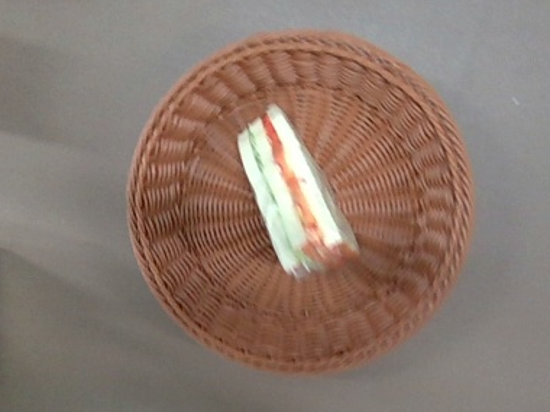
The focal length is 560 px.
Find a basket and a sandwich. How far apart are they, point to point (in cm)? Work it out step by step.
Basket: pixel (387, 304), depth ≈ 52.2 cm
Sandwich: pixel (295, 190), depth ≈ 43.2 cm
Gap in the image plane ≈ 12.7 cm
Depth gap = 52.2 - 43.2 = 9.0 cm
Distance = √(gap in the image plane² + depth gap²) = √(12.7² + 9.0²) = 15.6 cm
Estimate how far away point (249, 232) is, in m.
0.53
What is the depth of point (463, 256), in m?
0.48
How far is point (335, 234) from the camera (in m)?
0.41
